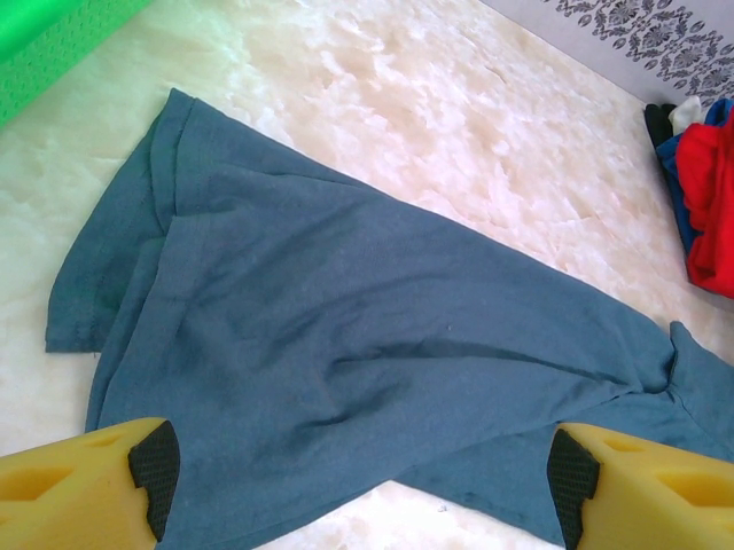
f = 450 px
Tell me how far into the scene the spot at pixel (537,107) sits, measured from the camera.
approximately 0.479 m
What distance separates the spot at pixel (116,149) from the camera?
approximately 0.251 m
For this image, determine the depth of the spot at pixel (33,169).
approximately 0.228 m
whats closer to the camera the spot at pixel (439,229) or the spot at pixel (498,511)
the spot at pixel (498,511)
So is the spot at pixel (228,101) further from the camera than 0.6 m, would you say? Return a boolean.
false
Looking at this photo, what's the depth of the spot at pixel (367,163)?
approximately 0.335 m
distance from the spot at pixel (537,107) to the spot at pixel (228,101)?
approximately 0.337 m
dist the spot at pixel (498,511) to the spot at pixel (116,149)?
approximately 0.306 m
